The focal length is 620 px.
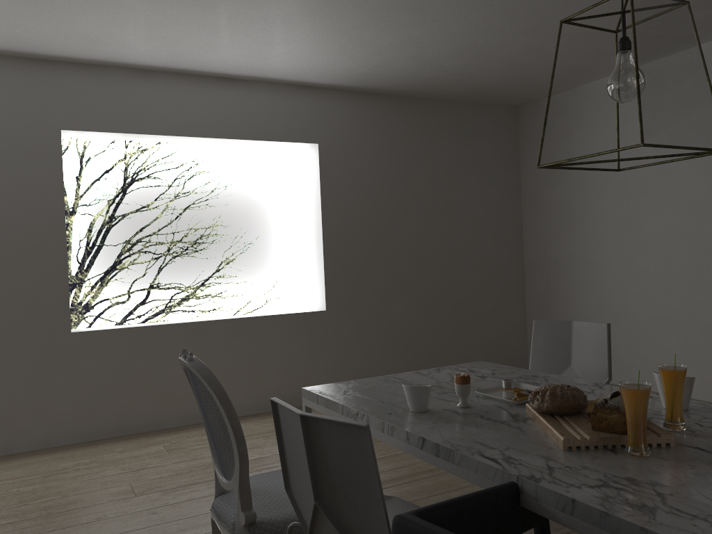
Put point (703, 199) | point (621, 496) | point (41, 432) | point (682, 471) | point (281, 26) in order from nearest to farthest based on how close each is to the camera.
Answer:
point (621, 496), point (682, 471), point (281, 26), point (41, 432), point (703, 199)

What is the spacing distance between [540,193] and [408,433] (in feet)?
13.6

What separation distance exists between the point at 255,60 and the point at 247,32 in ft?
1.59

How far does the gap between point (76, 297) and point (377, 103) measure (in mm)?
2657

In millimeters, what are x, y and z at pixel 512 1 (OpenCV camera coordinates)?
(819, -1392, 3236)

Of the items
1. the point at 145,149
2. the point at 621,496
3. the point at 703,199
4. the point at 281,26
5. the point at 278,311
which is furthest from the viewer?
the point at 278,311

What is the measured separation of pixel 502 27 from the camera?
3598 millimetres

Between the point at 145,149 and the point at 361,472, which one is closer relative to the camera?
the point at 361,472

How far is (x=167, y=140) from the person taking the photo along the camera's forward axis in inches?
168

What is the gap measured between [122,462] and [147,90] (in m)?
2.34

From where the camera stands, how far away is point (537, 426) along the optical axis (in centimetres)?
167

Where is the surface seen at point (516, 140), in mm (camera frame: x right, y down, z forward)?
(1457, -1149, 5583)

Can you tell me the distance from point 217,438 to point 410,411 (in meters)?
0.59

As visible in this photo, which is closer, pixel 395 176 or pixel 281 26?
pixel 281 26

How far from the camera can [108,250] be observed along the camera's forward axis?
4.33 meters

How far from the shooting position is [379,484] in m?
1.18

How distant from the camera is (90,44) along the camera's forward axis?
3574 millimetres

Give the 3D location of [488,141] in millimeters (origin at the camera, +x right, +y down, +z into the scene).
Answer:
(1166, -1105, 5427)

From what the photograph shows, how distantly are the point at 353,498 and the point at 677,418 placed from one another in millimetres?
886

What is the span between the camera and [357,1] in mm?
3149

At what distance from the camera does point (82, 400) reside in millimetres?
3861

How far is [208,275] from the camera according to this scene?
183 inches

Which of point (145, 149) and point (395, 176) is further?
point (395, 176)
